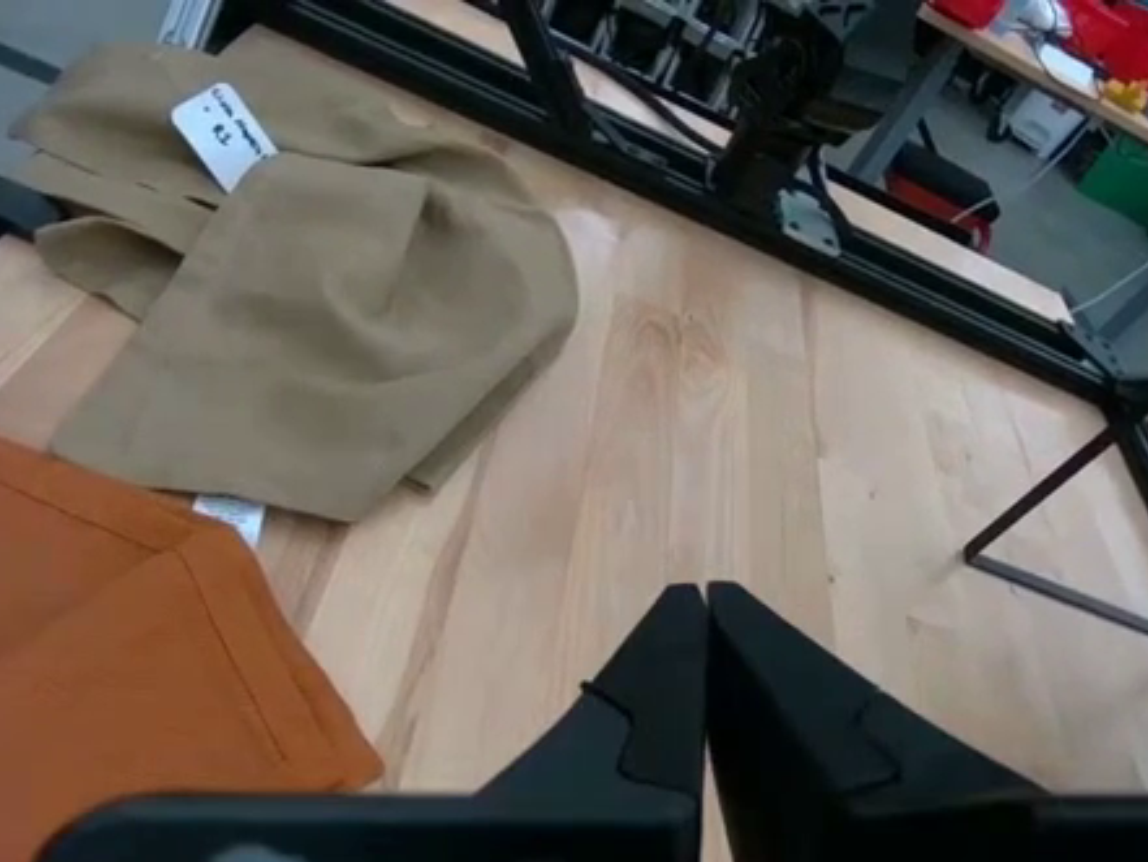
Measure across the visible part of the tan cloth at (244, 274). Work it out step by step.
Actual size ≈ 23.9 cm
Edges: (37, 238), (567, 332)
Apparent size = sqrt((567 - 37)^2 + (332 - 238)^2) = 538 px
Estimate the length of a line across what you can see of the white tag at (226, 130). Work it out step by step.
Actual size ≈ 3.4 cm
Edges: (198, 152), (250, 113)
Apparent size = sqrt((250 - 198)^2 + (152 - 113)^2) = 65 px
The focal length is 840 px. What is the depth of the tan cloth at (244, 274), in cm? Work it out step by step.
Depth = focal length * actual size / apparent size = 840 * 23.9 / 538 = 37.3 cm
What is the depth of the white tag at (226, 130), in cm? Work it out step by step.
Depth = focal length * actual size / apparent size = 840 * 3.4 / 65 = 43.9 cm
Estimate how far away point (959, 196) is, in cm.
253.3
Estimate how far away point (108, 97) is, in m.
0.417
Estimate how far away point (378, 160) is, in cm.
46.6
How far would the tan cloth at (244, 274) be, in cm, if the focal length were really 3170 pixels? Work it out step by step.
Depth = focal length * actual size / apparent size = 3170 * 23.9 / 538 = 140.8 cm
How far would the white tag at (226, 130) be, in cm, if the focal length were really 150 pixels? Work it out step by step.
Depth = focal length * actual size / apparent size = 150 * 3.4 / 65 = 7.8 cm
